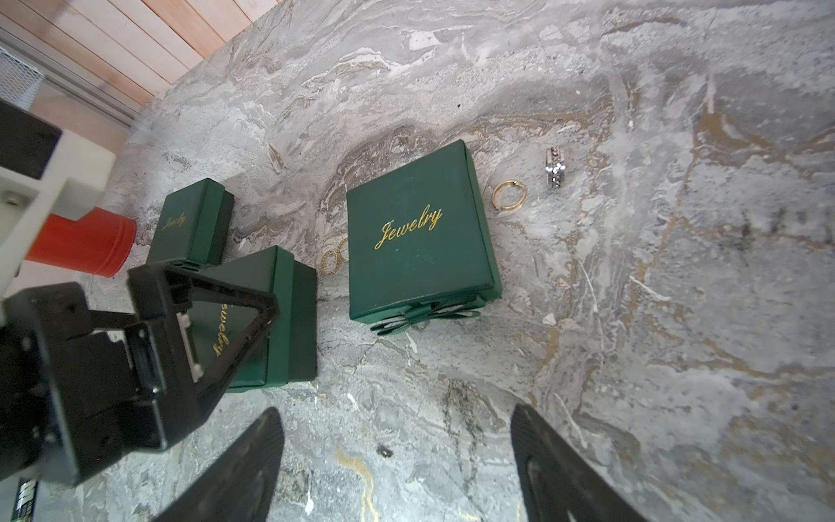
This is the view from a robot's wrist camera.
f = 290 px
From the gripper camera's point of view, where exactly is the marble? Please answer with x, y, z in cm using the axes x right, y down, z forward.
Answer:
(12.0, 3.1, 13.4)
